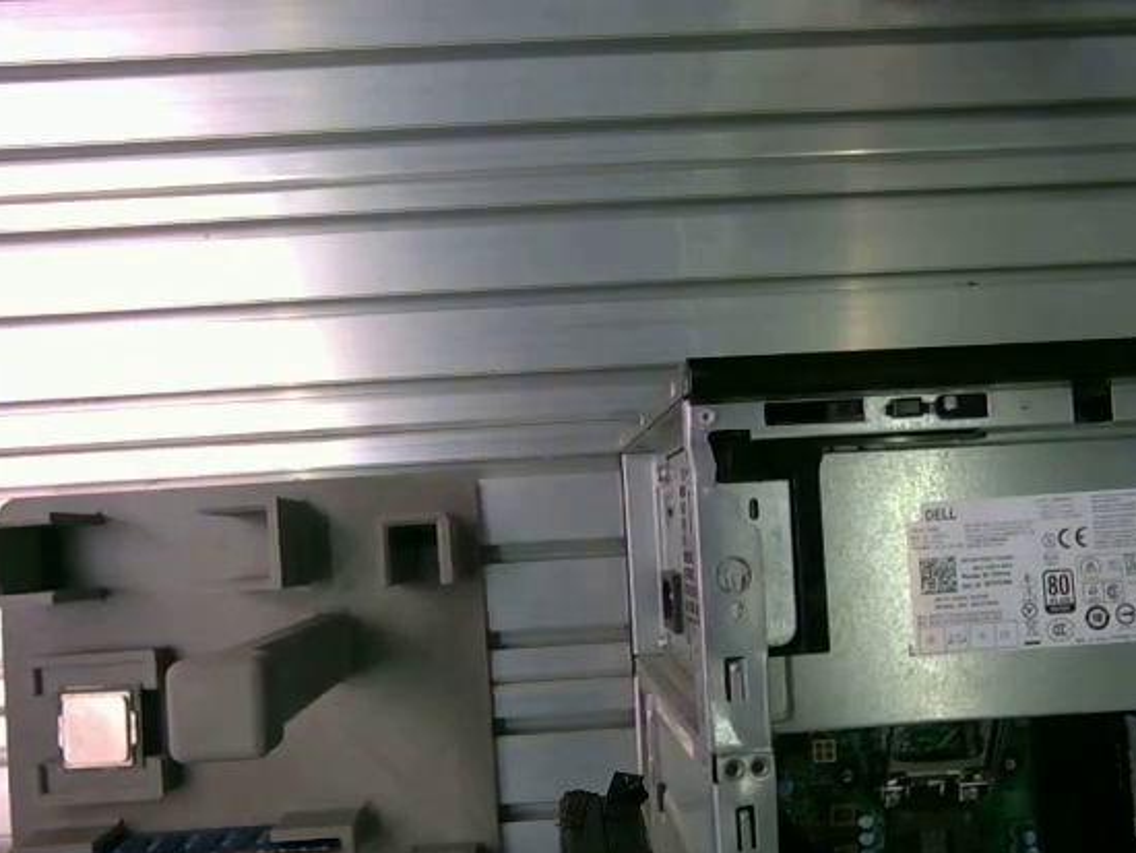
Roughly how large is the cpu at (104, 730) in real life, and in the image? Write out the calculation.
Actual size: about 3.4 cm
Endpoints: (58, 730), (137, 730)
Apparent size = 137 - 58 = 79 px
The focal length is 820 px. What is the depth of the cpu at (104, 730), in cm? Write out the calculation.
Distance = focal length * actual size / apparent size = 820 * 3.4 / 79 = 35.3 cm
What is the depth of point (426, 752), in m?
0.373
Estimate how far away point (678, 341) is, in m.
0.387
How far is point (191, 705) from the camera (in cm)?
23.3
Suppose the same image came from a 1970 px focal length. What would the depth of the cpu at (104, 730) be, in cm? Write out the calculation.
Distance = focal length * actual size / apparent size = 1970 * 3.4 / 79 = 84.8 cm
